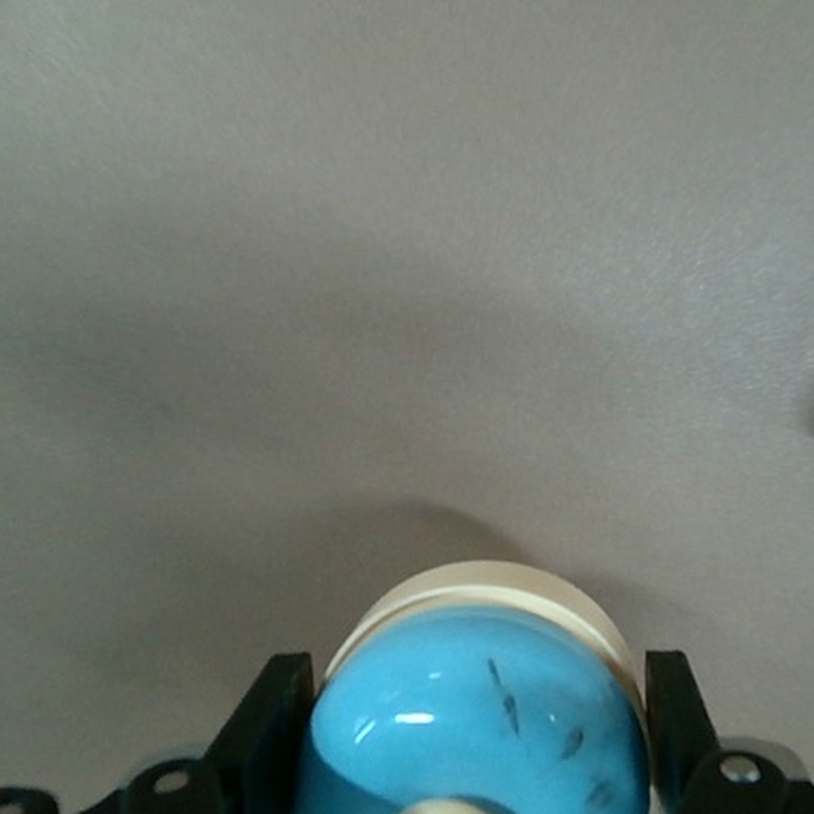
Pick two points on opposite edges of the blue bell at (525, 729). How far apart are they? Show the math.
Real span ≈ 5.3 cm
Edges: (307, 729), (646, 729)
Apparent span = 646 - 307 = 339 px
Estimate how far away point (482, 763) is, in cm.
11.8
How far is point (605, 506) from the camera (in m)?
0.20
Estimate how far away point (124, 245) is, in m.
0.19
